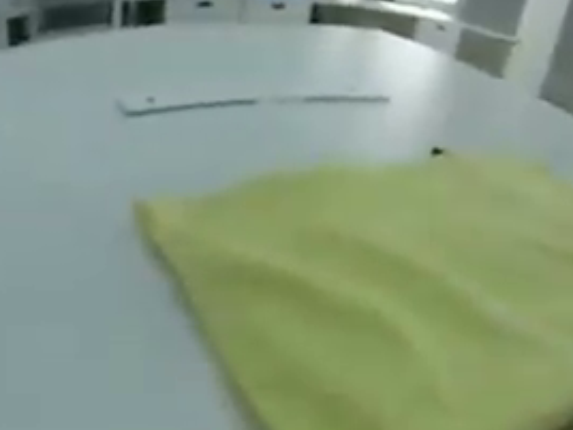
the depth at the spot at pixel (501, 63)? Tell me briefly.
369.1 cm from the camera.
Let me know the depth of the spot at pixel (116, 306). Tell me briefly.
18.1 cm, roughly.
Need depth of the spot at pixel (471, 41) from the camera. Tell me briefly.
The depth is 383.1 cm.
